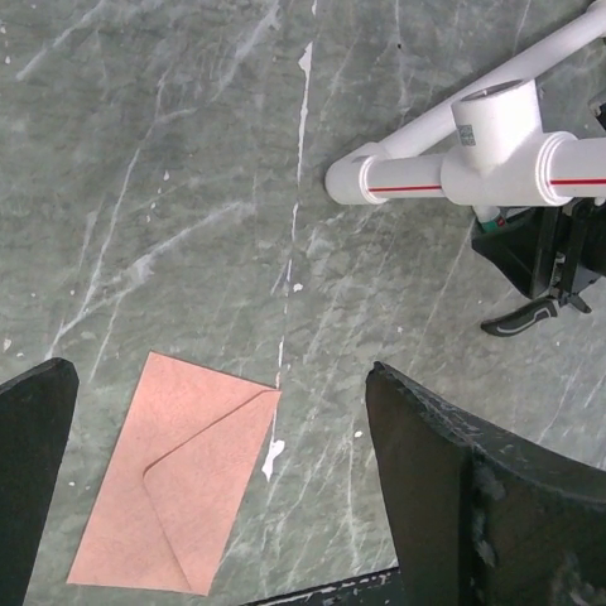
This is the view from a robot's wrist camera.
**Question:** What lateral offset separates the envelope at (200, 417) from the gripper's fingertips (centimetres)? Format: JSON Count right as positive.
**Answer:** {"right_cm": -2.4}

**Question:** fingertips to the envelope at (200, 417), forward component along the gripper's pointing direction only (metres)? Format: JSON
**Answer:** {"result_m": 0.103}

